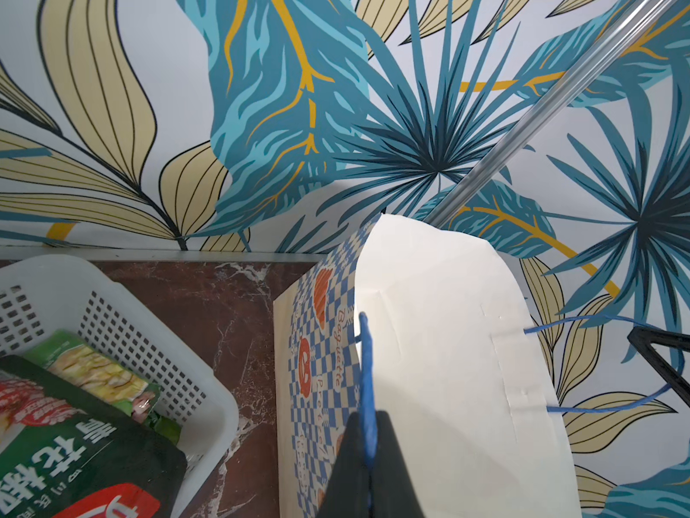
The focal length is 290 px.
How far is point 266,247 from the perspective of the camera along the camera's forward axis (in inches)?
24.16

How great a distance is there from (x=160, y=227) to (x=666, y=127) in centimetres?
80.0

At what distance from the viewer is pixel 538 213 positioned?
552 millimetres

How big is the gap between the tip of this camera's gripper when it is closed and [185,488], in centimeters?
28.0

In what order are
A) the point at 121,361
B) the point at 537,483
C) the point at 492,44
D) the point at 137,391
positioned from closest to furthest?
the point at 537,483
the point at 137,391
the point at 121,361
the point at 492,44

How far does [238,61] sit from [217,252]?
1.052 ft

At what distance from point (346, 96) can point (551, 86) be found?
40.9cm

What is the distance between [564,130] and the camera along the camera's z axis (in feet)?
1.70

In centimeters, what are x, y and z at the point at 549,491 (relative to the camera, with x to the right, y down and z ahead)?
(21.3, 22.6, 28.6)

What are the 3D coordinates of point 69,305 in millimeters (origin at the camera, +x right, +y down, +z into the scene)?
(-307, 48, 350)

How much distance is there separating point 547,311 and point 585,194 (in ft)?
0.71

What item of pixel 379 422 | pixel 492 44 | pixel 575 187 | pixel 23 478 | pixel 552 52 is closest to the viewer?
pixel 379 422

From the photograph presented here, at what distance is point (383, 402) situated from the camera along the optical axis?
0.29 metres

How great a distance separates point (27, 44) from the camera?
27.3 cm

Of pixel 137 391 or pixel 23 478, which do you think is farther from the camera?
pixel 137 391

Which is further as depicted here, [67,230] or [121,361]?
[67,230]

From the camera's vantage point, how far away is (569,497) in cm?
28.3

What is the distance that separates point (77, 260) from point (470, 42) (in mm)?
553

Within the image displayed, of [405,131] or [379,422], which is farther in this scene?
[405,131]

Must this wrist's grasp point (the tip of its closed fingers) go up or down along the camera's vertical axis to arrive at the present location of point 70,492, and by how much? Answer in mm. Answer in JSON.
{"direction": "down", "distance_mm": 121}

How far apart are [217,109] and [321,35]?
0.15 metres

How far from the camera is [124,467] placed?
267mm

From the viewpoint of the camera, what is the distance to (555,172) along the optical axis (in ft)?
1.74

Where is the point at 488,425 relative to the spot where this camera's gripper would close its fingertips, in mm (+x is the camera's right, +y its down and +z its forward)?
(156, 127, 223)

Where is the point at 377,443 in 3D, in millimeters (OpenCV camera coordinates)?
(9, 45, 76)

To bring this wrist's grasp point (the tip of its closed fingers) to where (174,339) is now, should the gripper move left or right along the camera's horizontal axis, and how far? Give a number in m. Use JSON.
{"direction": "left", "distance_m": 0.194}

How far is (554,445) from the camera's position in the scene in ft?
1.00
